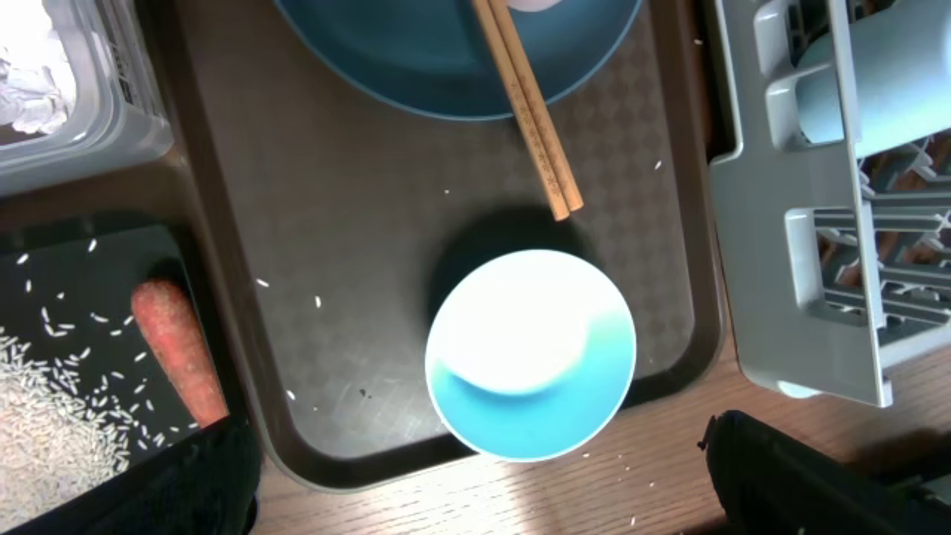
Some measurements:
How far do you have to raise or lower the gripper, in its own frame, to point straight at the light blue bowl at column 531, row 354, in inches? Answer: It's 4.5 in down in the gripper's frame.
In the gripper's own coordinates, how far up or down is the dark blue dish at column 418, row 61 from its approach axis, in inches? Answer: Go 2.3 in up.
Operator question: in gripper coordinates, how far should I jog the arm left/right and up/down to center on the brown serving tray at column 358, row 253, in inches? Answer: Go 2.8 in left and 1.8 in down.
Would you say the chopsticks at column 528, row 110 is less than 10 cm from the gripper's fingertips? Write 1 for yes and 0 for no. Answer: 0
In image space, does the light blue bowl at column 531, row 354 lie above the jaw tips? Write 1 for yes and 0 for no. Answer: 1.
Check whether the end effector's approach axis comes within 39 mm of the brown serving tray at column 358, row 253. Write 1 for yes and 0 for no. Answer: 0
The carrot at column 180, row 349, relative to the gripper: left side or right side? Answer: Going by the photo, left.
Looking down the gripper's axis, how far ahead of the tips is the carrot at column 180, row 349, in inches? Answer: I'd say 5.3 in.
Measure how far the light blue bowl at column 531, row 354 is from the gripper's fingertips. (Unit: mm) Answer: I estimate 219 mm.
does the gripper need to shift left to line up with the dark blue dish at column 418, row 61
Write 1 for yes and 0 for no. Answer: 1
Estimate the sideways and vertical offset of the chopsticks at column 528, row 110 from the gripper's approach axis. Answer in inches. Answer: Move the gripper 1.0 in right and 1.5 in up.
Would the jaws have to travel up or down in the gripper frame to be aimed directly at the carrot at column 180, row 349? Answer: To aim directly at the carrot at column 180, row 349, the end effector must shift, in its own frame, down.
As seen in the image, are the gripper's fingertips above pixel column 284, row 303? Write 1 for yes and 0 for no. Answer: 0.
